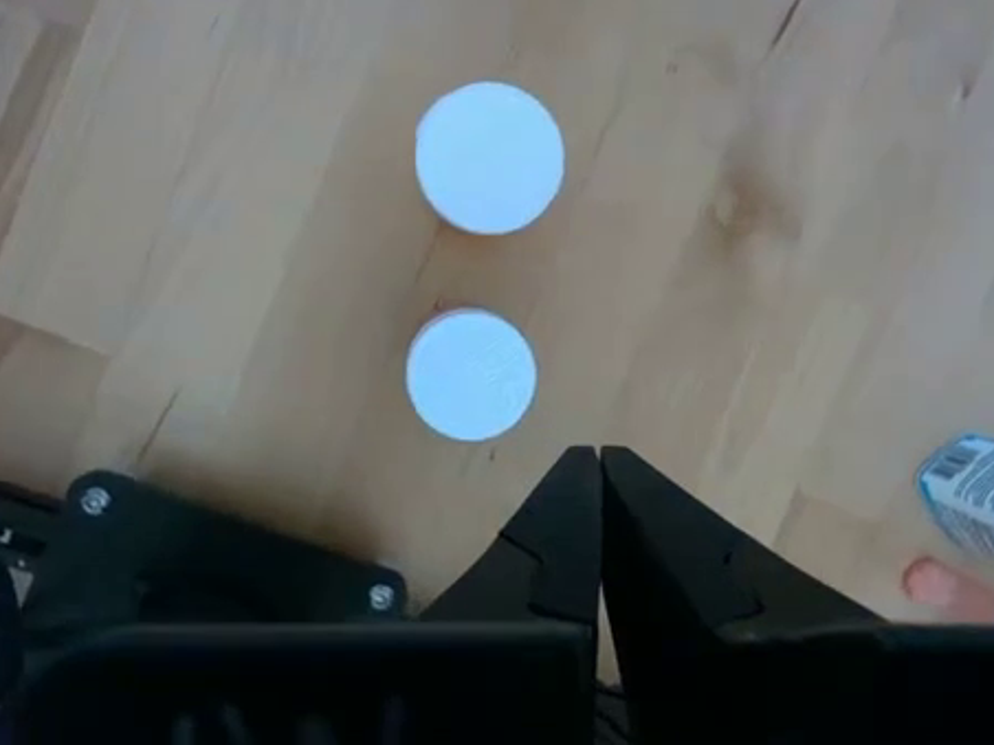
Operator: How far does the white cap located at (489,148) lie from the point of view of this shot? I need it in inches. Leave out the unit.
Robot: 8.4
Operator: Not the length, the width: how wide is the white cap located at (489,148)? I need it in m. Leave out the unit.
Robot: 0.044
